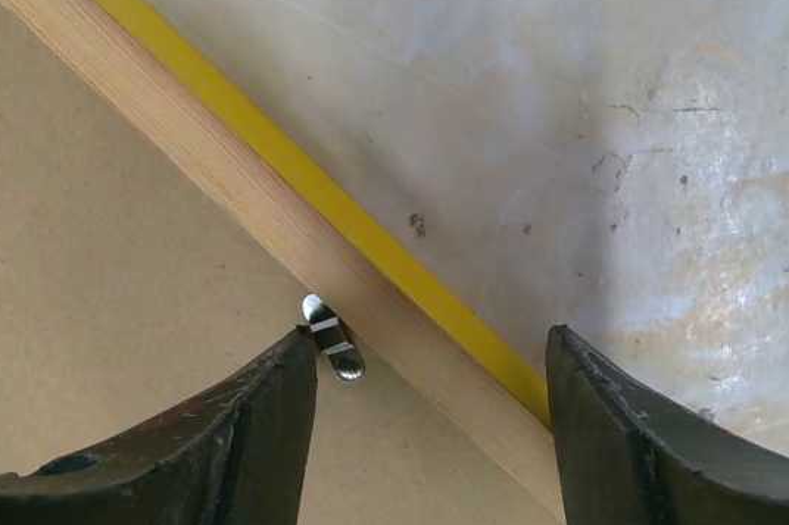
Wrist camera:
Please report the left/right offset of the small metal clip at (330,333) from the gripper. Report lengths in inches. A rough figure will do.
left 1
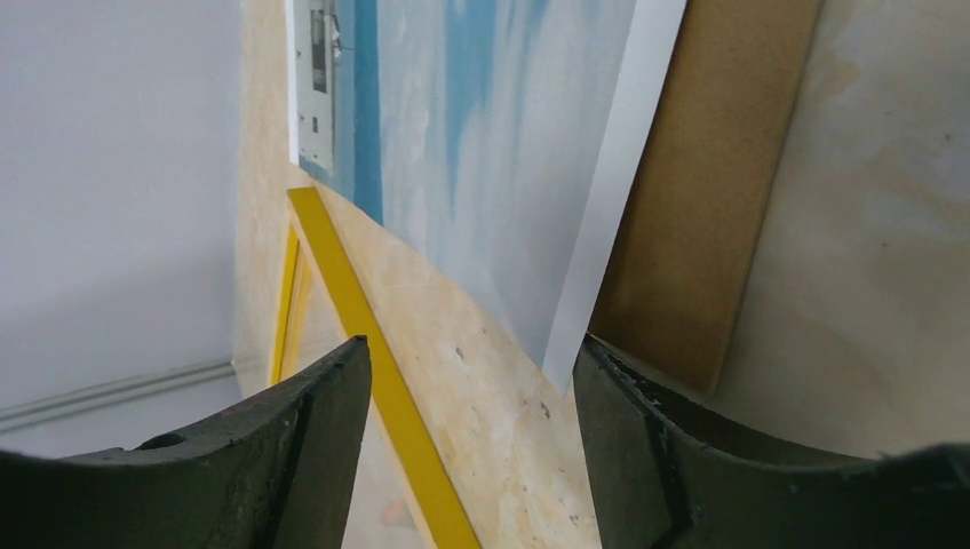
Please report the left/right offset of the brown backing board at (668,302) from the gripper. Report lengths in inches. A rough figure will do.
right 2
